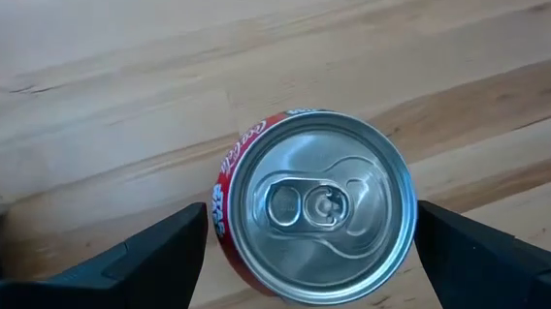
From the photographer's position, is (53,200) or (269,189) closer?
(269,189)

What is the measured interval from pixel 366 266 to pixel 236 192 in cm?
4.5

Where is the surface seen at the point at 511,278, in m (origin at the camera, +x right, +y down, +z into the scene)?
(0.049, 0.026, 0.063)

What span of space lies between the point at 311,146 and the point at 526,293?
2.42 inches

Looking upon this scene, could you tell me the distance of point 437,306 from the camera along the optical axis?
20.9 centimetres

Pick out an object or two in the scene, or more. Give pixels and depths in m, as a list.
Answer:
- red cola can [317, 208]: 0.095 m

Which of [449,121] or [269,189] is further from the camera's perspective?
[449,121]

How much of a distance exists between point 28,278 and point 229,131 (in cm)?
15.5

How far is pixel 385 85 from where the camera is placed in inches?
8.88

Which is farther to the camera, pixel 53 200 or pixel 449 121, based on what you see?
pixel 449 121

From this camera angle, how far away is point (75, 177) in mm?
203

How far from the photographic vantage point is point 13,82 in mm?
208

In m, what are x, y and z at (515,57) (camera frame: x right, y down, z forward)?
(0.184, -0.074, 0.236)

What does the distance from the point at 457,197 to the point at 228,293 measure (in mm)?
172

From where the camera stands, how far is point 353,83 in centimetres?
22.4

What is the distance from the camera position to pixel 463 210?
0.716 feet

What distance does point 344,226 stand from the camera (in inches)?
3.73

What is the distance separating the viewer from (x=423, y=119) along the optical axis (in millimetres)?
225
